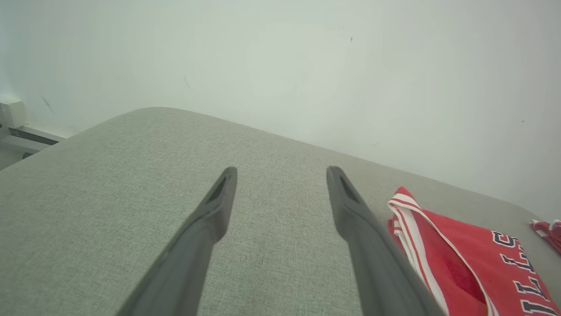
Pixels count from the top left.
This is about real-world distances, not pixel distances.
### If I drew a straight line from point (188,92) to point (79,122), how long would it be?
399 mm

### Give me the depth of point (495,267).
233 mm

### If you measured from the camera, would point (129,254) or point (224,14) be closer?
point (129,254)

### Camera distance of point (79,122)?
689 mm

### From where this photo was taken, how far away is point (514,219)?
455 mm

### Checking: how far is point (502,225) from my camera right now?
403 mm

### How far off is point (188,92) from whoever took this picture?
633 mm

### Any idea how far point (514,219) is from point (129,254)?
708 mm

